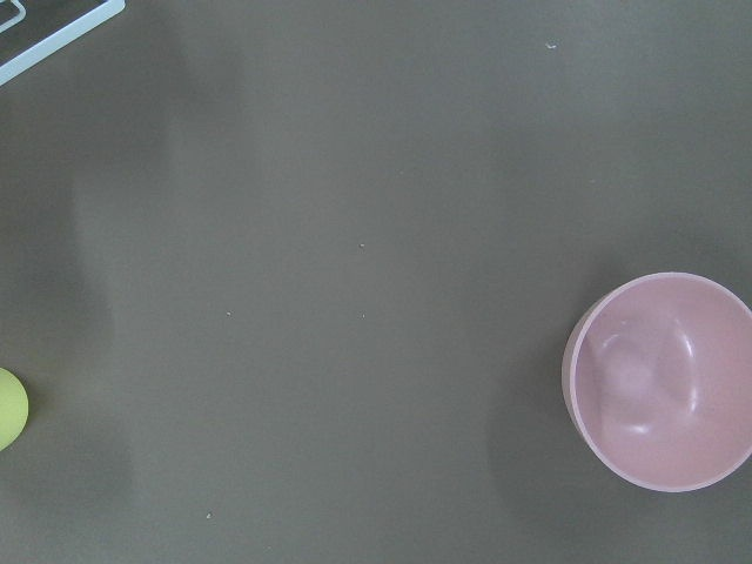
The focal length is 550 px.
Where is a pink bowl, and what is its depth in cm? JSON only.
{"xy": [656, 369], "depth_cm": 38.8}
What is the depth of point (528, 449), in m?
0.38
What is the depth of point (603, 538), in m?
0.38
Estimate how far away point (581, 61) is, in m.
0.39
